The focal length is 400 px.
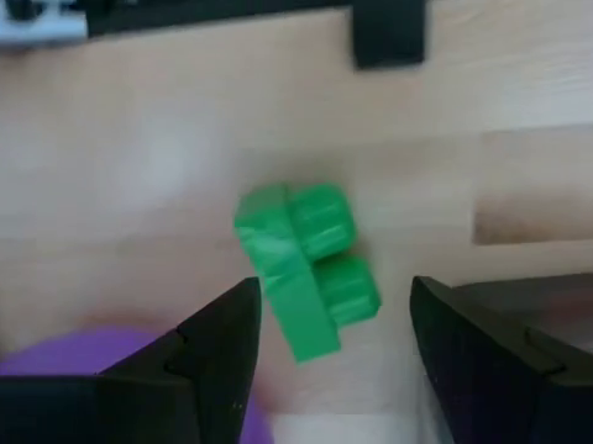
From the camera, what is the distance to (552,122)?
0.468 feet

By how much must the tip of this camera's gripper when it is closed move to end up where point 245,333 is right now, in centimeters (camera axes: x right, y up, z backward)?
(-2.1, -0.4, 2.4)

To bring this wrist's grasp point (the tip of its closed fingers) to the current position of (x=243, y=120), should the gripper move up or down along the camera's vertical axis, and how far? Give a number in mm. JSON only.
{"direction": "up", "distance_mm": 57}

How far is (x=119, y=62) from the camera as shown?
14.6 centimetres

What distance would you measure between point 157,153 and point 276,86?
0.054 meters

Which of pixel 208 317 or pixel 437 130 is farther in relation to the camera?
pixel 437 130

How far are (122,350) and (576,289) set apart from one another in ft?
0.610

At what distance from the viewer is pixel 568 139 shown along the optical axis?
145mm

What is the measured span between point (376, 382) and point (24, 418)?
7.32 inches

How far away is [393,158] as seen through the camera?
152mm

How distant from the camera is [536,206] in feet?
0.511

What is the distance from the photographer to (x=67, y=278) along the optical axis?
18.6cm

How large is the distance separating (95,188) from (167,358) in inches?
5.03

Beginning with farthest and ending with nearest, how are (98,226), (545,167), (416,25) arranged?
(98,226) → (545,167) → (416,25)

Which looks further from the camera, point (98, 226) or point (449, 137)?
point (98, 226)

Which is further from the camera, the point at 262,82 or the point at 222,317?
the point at 262,82

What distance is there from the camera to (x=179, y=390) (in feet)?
0.174

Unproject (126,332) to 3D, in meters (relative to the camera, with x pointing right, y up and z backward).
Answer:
(-0.080, -0.052, -0.188)

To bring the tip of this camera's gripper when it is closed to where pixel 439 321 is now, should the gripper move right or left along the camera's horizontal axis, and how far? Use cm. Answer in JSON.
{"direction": "right", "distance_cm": 2.1}

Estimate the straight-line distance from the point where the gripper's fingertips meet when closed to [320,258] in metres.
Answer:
0.047

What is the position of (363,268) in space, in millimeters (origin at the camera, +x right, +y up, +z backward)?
(25, -17, -148)

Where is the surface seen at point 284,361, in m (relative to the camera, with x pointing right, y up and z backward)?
(-0.006, -0.069, -0.197)

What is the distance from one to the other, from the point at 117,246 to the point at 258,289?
10.6 cm

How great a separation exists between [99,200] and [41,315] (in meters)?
0.075

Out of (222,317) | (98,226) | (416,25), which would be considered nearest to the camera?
(222,317)

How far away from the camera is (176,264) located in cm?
17.9

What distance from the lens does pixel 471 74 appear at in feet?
0.454
